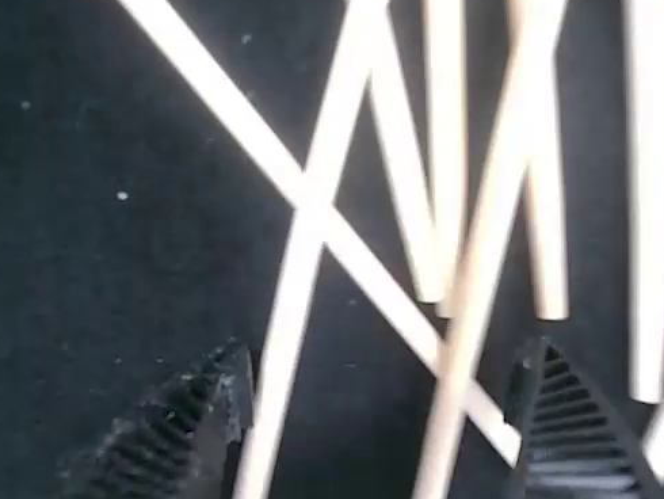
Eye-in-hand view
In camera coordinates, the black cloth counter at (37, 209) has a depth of 0.11 metres.
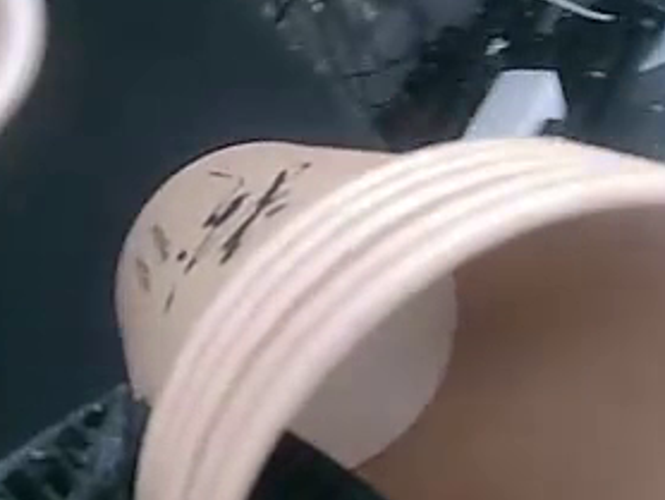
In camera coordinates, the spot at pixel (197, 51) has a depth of 0.36 metres.
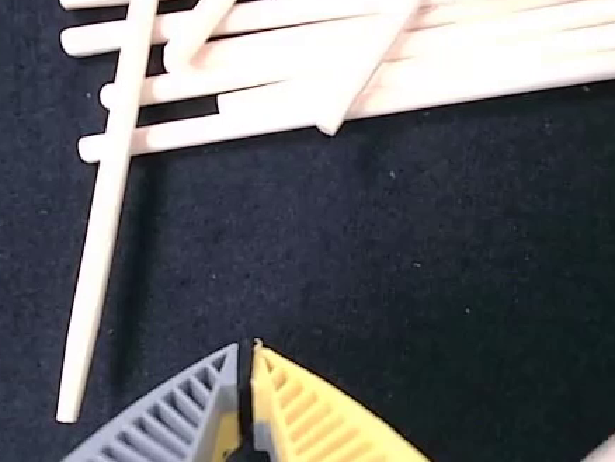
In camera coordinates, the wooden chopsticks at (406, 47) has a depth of 0.14 metres.
